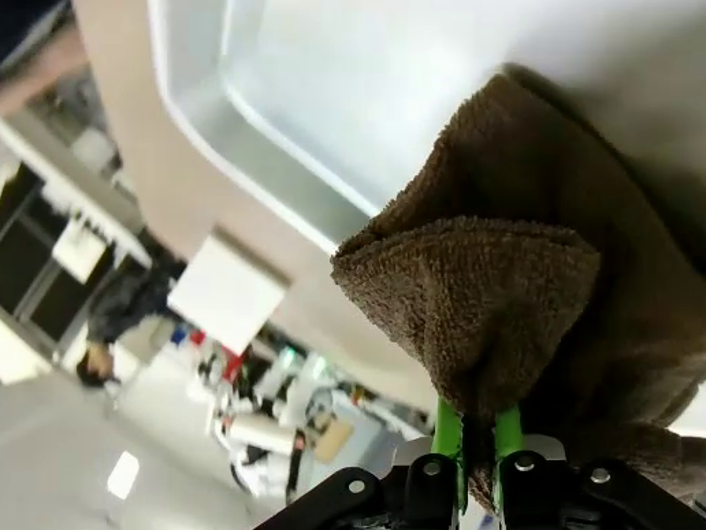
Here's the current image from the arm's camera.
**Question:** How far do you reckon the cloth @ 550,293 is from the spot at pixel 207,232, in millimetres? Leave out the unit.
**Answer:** 514

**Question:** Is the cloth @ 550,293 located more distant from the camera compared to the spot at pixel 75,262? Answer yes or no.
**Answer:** No

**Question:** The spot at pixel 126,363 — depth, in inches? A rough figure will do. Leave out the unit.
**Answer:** 204

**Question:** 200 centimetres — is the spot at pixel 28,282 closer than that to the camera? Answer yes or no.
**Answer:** No

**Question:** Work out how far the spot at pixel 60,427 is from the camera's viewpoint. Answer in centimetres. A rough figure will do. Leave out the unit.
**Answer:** 383

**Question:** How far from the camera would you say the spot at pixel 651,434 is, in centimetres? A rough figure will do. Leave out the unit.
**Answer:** 12

